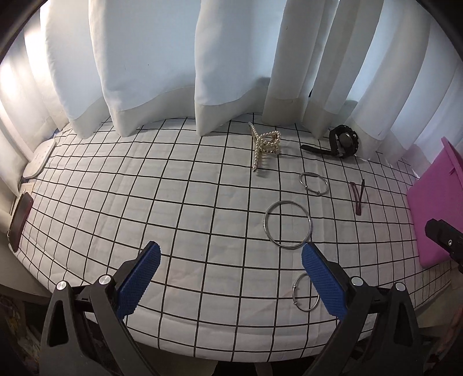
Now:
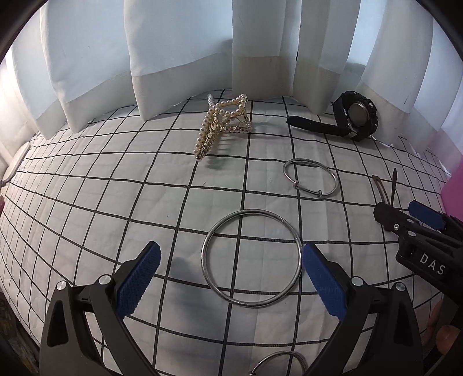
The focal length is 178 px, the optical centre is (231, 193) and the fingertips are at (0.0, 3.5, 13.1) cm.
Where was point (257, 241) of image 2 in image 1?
[289, 216]
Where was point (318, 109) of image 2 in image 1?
[318, 135]
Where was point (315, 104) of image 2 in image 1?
[317, 130]
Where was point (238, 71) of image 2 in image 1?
[269, 106]
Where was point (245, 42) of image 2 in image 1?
[278, 89]
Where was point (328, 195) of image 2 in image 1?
[323, 193]
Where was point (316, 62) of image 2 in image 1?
[322, 106]
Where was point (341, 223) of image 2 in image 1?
[329, 208]
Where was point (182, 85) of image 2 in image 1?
[230, 112]
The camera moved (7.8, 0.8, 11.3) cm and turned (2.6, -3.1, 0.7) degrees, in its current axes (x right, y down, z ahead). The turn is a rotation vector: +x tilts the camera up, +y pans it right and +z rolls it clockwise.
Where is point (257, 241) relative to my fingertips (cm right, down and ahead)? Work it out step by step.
In image 1: (289, 216)
Lens distortion: too large to triangulate
Depth ≈ 12.4 cm
Right of the camera = (x - centre x) * depth / focal length = (257 - 231) * 12.4 / 178 = 1.8 cm
Down from the camera = (y - centre y) * depth / focal length = (241 - 193) * 12.4 / 178 = 3.3 cm
From the fingertips = (right, down, depth) - fingertips = (1.8, 3.3, 12.4) - (0.0, 3.5, 13.1) = (1.8, -0.2, -0.7) cm
Between the fingers? yes
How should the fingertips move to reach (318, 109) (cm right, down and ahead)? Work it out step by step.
In image 1: (318, 135)
Lens distortion: too large to triangulate
Depth ≈ 20.4 cm
Right of the camera ≈ 11.9 cm
Down from the camera ≈ -11.6 cm
From the fingertips = (right, down, depth) - fingertips = (11.9, -11.6, 20.4) - (0.0, 3.5, 13.1) = (11.9, -15.1, 7.3) cm
Between the fingers? no
